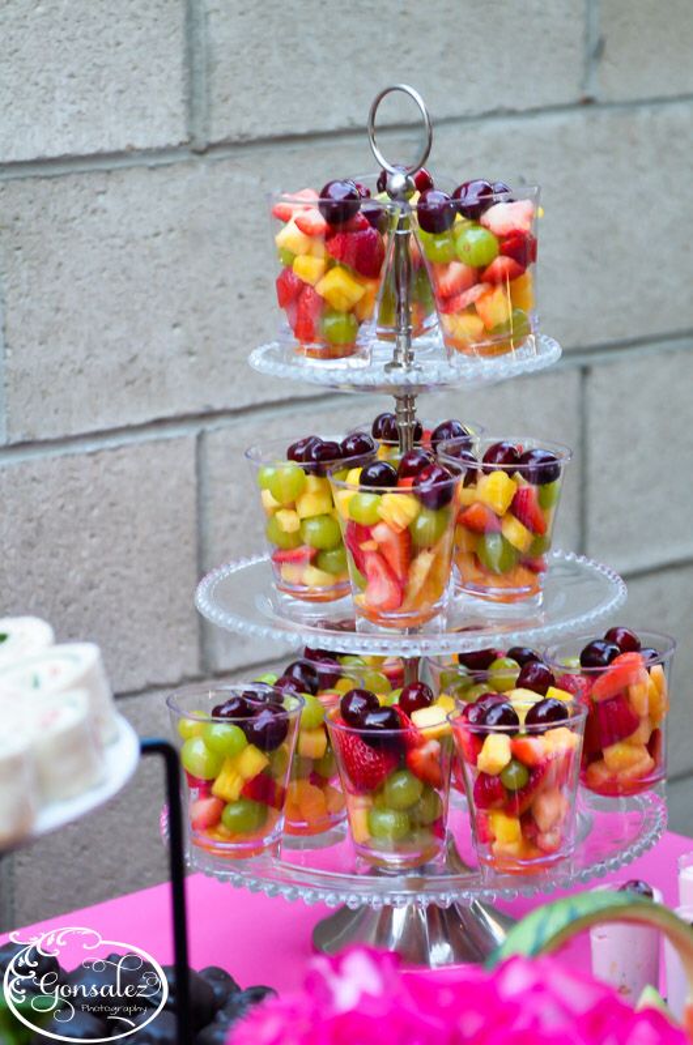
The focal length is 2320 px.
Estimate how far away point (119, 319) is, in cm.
180.0
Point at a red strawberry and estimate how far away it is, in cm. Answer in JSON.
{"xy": [364, 763], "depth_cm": 134.0}
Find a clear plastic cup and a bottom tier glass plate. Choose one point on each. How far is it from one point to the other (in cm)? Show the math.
Clear plastic cup: pixel (234, 763), depth ≈ 134.6 cm
Bottom tier glass plate: pixel (453, 874), depth ≈ 135.3 cm
Gap across the image ≈ 14.3 cm
Depth gap = 135.3 − 134.6 = 0.7 cm
Straight-line distance = √(gap across the image² + depth gap²) = √(14.3² + 0.7²) = 14.3 cm
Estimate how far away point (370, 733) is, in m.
1.326
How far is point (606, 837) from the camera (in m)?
1.386
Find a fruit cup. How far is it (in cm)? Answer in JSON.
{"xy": [521, 777], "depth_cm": 131.8}
